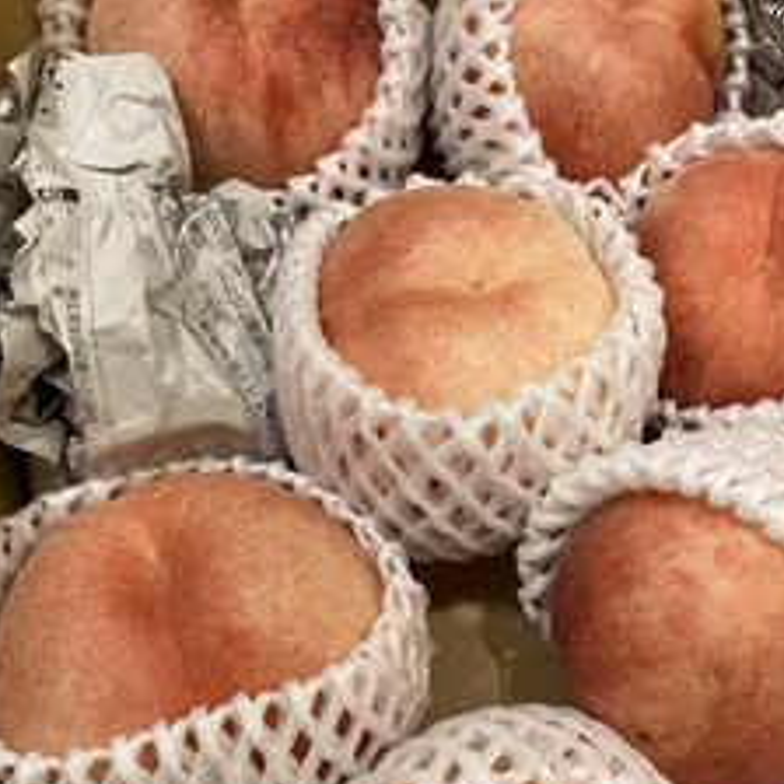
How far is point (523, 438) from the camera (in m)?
0.27
